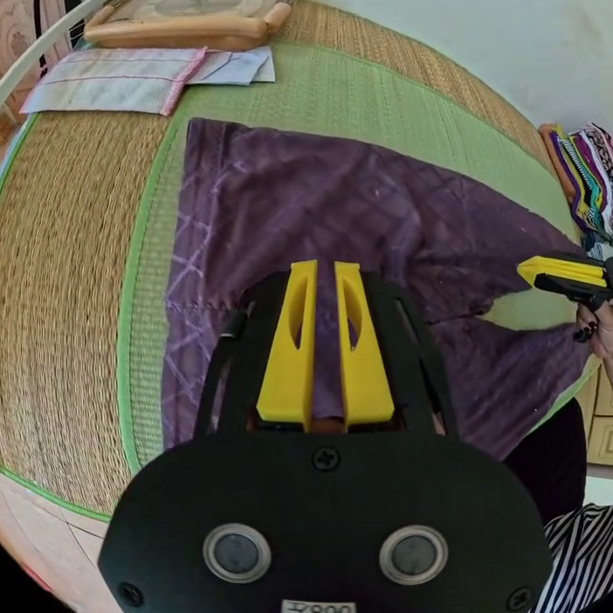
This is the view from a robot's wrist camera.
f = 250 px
### Depth of point column 361, row 66 from the viewer (mm)? Leave out the unit.
394

### Depth of point column 517, row 251 from the viewer (mm)? Leave out the unit.
433

### Depth of point column 287, row 86 from the viewer (mm)? Leave out the unit.
341

